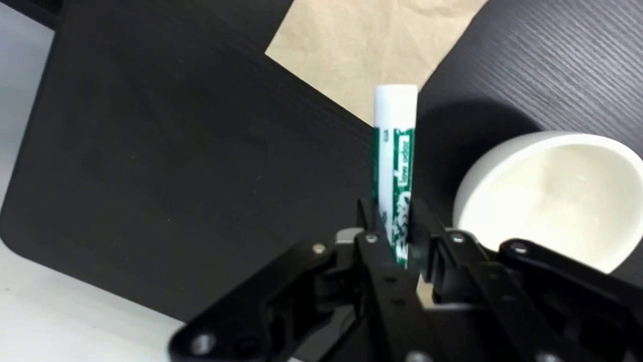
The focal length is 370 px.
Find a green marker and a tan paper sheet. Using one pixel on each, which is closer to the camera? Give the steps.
Green marker: at (396, 96), depth ≈ 14.6 cm
Tan paper sheet: at (353, 44), depth ≈ 25.1 cm
Depths: 14.6 < 25.1
Closer: green marker
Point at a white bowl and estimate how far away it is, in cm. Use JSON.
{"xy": [550, 191], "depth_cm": 29.6}
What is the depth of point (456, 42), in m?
0.253
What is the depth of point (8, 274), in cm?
38.9
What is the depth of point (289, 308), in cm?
9.9
